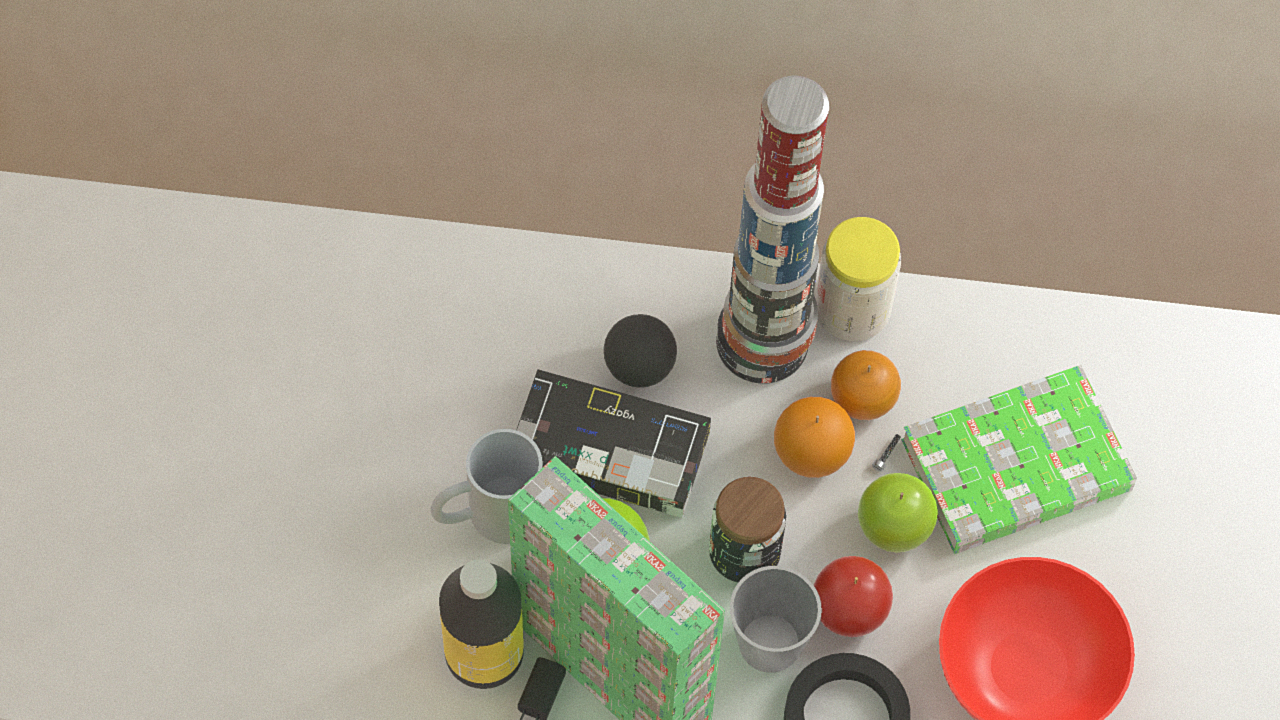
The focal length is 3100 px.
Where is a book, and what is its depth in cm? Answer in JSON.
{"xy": [1018, 458], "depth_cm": 276.9}
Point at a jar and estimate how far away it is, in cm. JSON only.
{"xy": [857, 279], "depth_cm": 273.9}
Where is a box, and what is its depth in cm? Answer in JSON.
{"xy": [611, 602], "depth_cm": 245.5}
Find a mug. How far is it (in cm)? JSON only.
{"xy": [492, 482], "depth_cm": 277.5}
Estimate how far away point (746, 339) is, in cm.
276.7
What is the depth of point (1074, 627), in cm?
271.8
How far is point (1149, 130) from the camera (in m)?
2.974
